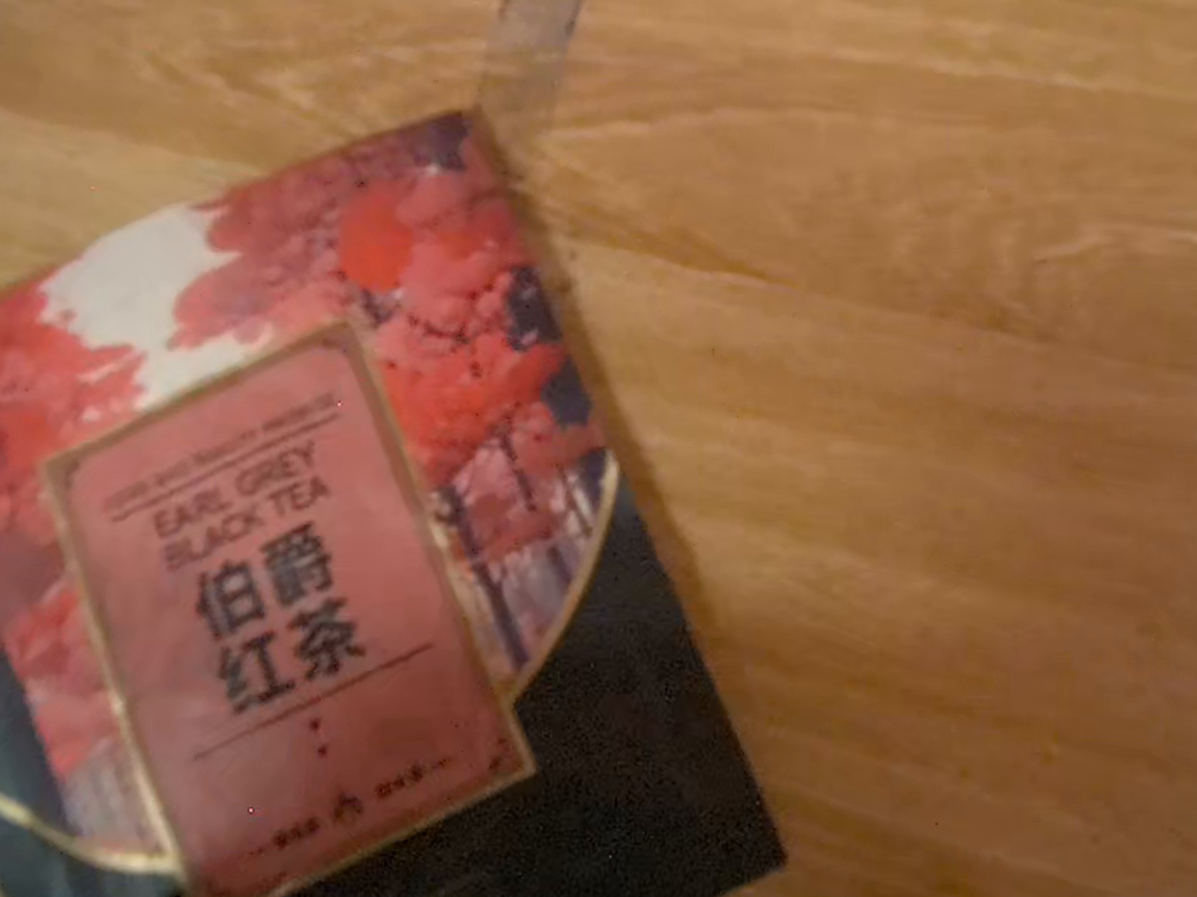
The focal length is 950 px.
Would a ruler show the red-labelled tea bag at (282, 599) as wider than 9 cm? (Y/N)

N

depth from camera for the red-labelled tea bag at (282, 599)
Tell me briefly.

Along the camera's viewing axis, the red-labelled tea bag at (282, 599) is 10.1 cm out.

